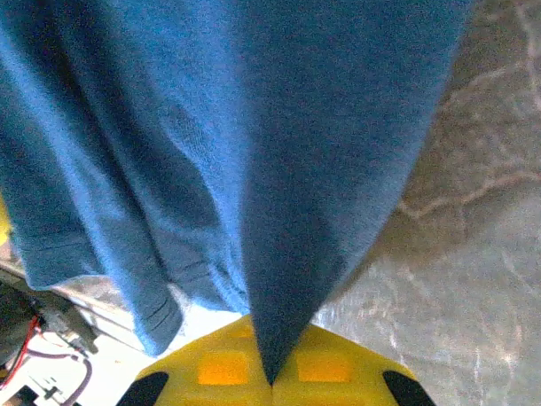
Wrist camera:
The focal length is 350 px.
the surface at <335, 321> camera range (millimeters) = 108
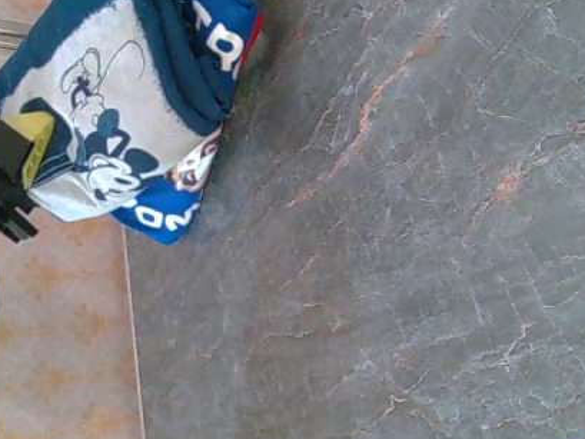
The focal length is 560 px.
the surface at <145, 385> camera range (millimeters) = 680
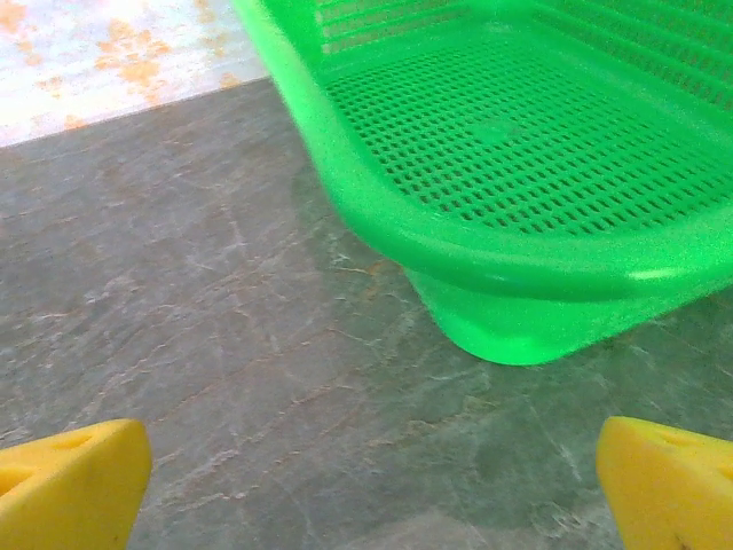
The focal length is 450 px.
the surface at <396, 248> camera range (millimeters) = 108
